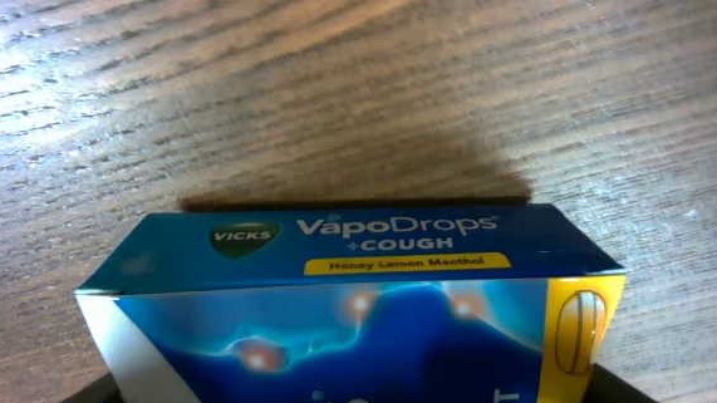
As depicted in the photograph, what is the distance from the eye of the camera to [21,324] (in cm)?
9.7

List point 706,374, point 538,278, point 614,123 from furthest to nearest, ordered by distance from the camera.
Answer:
point 706,374, point 614,123, point 538,278

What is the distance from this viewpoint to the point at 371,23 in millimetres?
72

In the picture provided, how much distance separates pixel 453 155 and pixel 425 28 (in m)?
0.025

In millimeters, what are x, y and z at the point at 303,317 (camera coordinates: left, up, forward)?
(8, -17, 61)

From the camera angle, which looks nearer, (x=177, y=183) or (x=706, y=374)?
(x=177, y=183)

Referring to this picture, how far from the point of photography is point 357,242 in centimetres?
7.0

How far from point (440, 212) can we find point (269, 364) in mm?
41

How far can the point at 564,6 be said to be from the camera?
72 mm

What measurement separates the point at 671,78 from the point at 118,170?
0.365ft

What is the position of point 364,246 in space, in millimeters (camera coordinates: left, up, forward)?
(-1, -8, 69)

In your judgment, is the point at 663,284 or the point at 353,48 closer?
the point at 353,48

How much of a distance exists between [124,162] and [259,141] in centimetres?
2.7

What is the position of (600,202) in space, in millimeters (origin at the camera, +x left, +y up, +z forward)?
(-54, 0, 88)

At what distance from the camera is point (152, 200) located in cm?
8.5

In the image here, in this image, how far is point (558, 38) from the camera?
74 mm

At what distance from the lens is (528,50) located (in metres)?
0.075

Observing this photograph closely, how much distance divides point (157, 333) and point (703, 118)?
0.359ft

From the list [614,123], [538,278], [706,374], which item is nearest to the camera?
[538,278]

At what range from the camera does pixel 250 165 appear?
0.271 ft

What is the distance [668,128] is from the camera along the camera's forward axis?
8.2cm

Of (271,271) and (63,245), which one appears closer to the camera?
(271,271)
